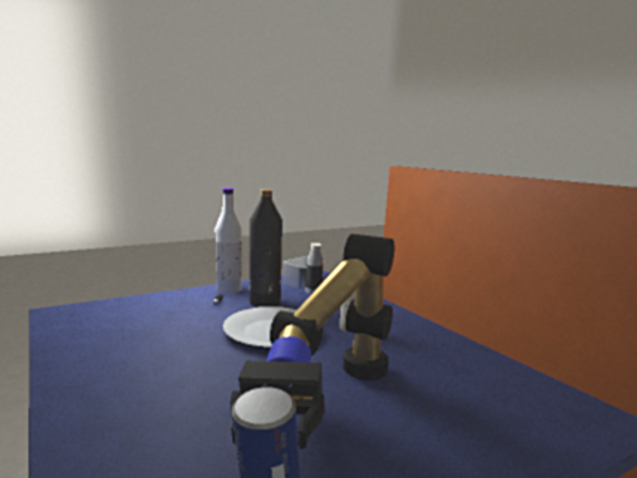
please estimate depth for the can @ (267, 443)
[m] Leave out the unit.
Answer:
0.470
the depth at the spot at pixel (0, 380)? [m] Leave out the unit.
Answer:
2.221
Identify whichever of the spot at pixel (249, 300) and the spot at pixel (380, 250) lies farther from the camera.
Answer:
spot at pixel (249, 300)
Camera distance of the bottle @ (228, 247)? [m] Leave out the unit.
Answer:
1.258
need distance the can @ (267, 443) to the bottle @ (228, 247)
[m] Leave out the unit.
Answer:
0.836
